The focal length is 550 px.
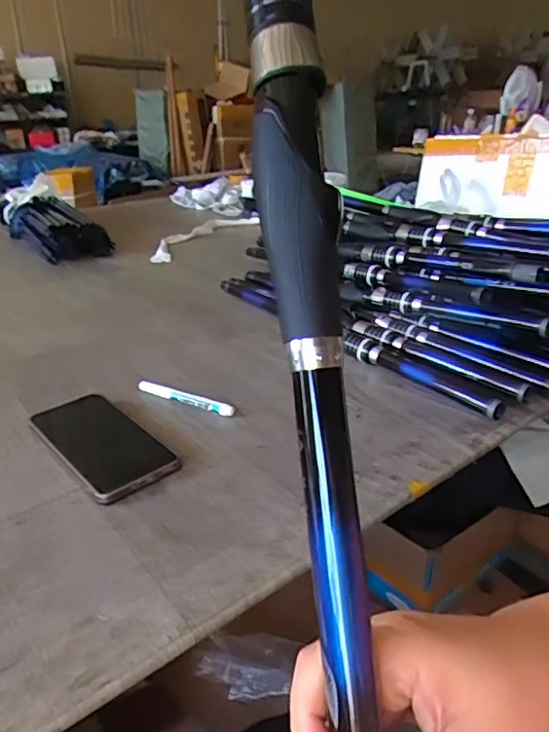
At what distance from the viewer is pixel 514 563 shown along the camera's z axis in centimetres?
117.5

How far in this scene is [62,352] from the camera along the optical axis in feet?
2.288

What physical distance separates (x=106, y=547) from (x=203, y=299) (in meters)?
0.551

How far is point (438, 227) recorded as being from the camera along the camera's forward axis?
2.506 feet

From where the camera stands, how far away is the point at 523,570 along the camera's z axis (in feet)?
3.876

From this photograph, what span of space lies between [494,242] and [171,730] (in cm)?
87.2

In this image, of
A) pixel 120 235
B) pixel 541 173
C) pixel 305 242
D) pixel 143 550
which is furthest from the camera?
pixel 120 235

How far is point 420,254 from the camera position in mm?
697

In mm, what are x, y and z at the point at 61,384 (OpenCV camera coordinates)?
(-240, 21, 615)

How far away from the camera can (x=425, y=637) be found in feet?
0.685

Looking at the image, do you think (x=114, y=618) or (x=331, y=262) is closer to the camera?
(x=331, y=262)

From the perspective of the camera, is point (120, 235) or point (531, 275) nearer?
point (531, 275)

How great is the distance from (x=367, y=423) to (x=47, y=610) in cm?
30.7

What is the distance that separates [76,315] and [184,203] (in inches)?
37.51

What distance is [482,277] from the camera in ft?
2.045

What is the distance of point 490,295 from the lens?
0.586m

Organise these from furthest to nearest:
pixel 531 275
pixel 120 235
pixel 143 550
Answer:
pixel 120 235
pixel 531 275
pixel 143 550

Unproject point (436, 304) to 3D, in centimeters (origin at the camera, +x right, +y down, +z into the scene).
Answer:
(19.3, -7.4, 65.1)

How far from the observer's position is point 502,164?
0.953 metres

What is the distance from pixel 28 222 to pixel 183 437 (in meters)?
0.958

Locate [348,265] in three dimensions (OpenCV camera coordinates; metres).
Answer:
(0.105, -0.142, 0.768)

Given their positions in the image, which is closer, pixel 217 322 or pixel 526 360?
pixel 526 360

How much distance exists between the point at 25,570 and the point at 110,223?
130.3 centimetres
